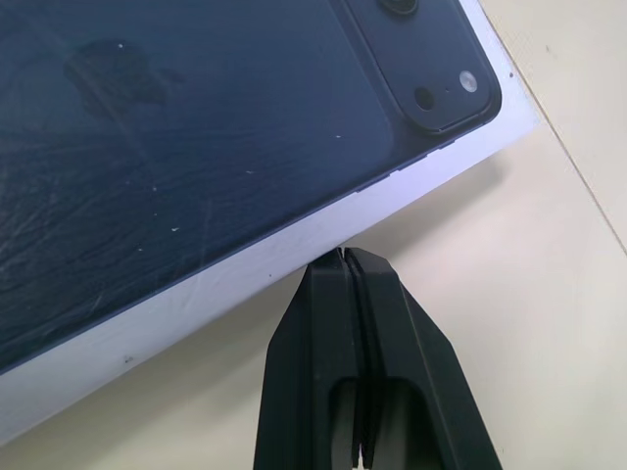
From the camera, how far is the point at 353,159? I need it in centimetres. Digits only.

9.8

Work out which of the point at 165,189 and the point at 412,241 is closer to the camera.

point at 165,189

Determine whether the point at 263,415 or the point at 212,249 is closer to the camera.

point at 263,415

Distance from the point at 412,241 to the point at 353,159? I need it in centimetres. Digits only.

5.4

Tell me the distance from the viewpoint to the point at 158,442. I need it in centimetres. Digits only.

8.7

